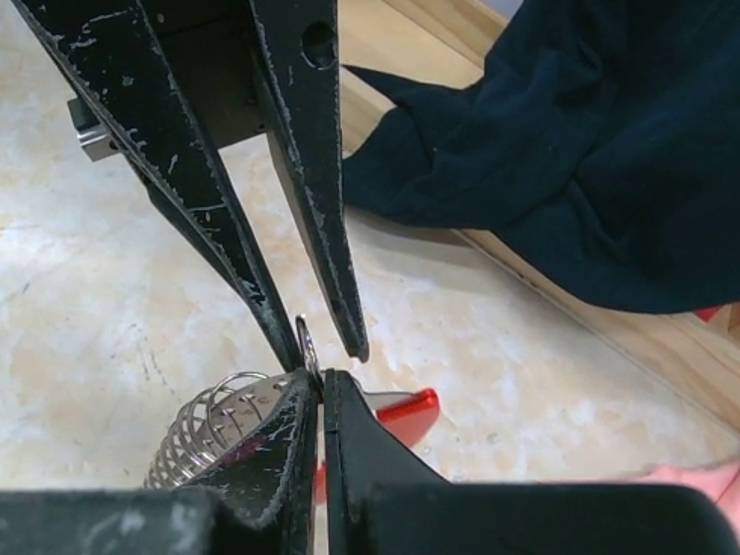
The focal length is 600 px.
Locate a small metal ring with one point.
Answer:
(307, 344)

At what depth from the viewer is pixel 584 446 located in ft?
1.233

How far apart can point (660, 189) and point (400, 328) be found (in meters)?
0.171

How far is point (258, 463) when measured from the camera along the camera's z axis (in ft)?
0.280

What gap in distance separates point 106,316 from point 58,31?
0.230m

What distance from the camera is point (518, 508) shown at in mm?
33

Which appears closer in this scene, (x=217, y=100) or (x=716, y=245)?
(x=217, y=100)

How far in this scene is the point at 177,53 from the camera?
14.2 centimetres

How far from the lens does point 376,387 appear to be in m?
0.346

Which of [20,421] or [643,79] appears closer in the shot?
[20,421]

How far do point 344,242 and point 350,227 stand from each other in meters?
0.269

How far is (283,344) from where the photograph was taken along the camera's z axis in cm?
14.9

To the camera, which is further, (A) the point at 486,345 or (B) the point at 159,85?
(A) the point at 486,345

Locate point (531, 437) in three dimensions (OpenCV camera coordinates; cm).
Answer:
(10.0, 9.9, 36.5)

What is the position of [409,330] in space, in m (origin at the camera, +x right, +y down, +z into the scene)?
(0.025, 0.034, 0.379)

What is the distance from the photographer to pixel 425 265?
420 millimetres

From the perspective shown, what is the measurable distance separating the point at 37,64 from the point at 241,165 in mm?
155

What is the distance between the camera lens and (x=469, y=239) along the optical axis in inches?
17.48
